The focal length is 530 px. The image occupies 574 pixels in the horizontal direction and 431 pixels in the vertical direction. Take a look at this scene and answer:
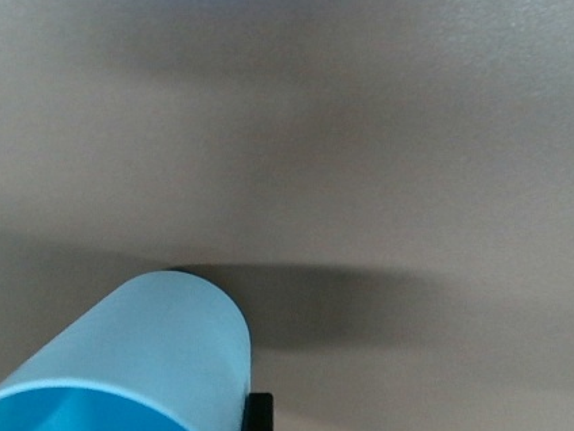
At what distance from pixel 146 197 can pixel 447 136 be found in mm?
103

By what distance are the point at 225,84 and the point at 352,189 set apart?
5.3 centimetres

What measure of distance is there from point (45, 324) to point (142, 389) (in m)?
0.11

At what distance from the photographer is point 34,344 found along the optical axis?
221 mm

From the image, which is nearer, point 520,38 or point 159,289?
point 520,38

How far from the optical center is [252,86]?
0.544 ft

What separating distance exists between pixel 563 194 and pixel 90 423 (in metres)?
0.18

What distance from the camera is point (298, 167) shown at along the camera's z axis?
0.17 m

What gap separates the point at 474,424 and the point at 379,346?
0.169 ft

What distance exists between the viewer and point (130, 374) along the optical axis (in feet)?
0.42

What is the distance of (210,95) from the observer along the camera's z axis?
0.17 meters

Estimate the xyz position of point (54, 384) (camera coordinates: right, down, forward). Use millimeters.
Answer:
(-56, 40, 123)

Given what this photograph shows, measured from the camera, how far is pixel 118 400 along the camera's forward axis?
197mm

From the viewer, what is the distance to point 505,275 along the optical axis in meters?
0.18

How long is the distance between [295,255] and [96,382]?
0.08 meters

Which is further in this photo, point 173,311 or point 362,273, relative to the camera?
point 362,273

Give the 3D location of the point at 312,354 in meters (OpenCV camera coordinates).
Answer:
(0.010, 0.054, 0.202)

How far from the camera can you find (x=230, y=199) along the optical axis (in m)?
0.18

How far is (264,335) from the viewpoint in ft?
0.66

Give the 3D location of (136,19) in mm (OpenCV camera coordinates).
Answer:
(-47, -61, 162)
